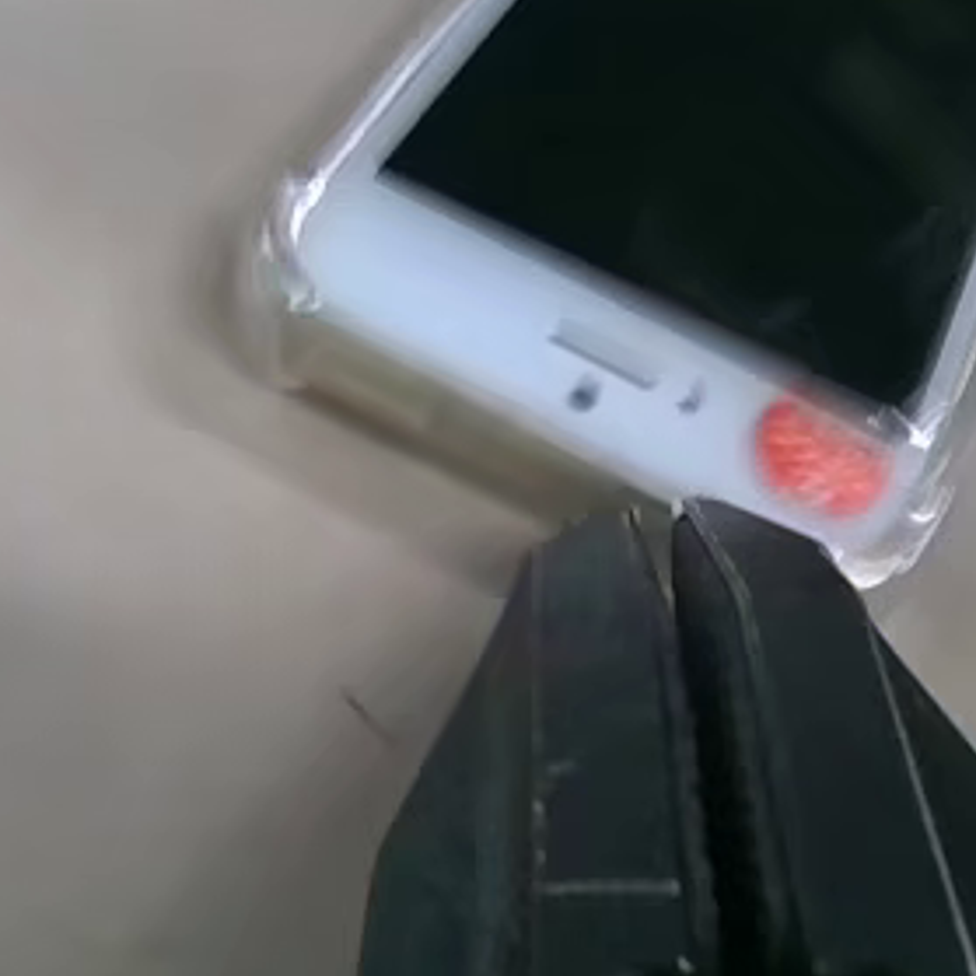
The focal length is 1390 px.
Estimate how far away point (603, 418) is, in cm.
11.2
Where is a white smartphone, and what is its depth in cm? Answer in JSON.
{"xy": [596, 285], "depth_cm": 11.9}
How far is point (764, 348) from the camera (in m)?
0.119
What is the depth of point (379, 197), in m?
0.119
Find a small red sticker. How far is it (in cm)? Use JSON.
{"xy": [823, 467], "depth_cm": 11.3}
